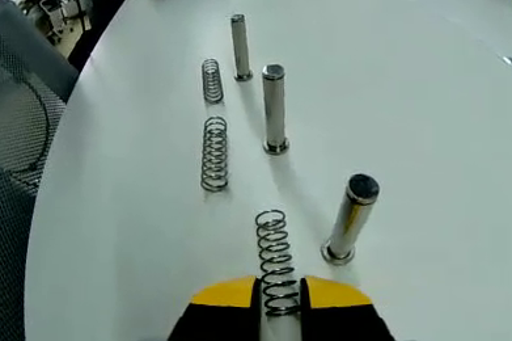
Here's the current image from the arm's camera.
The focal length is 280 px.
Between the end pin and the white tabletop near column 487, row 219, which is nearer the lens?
the end pin
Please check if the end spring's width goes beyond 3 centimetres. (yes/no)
no
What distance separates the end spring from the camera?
12.7 centimetres
